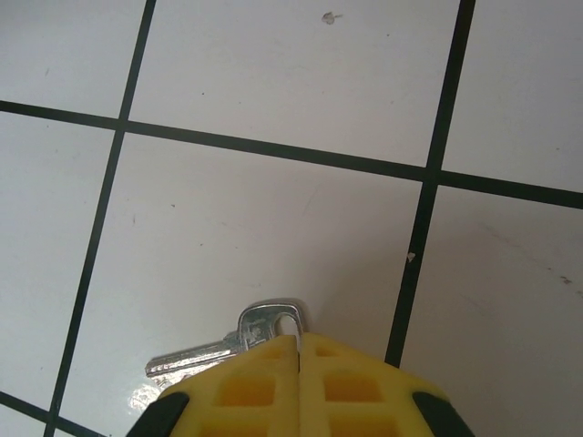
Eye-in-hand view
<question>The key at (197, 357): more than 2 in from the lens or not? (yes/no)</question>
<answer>Yes</answer>
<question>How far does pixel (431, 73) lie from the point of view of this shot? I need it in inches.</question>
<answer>3.8 in</answer>
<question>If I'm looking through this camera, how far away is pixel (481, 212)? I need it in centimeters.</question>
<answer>9.2 cm</answer>
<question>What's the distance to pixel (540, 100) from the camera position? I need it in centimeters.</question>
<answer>9.0 cm</answer>
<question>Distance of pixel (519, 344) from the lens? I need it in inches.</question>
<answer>3.4 in</answer>
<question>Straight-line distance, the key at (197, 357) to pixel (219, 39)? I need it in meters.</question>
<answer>0.099 m</answer>
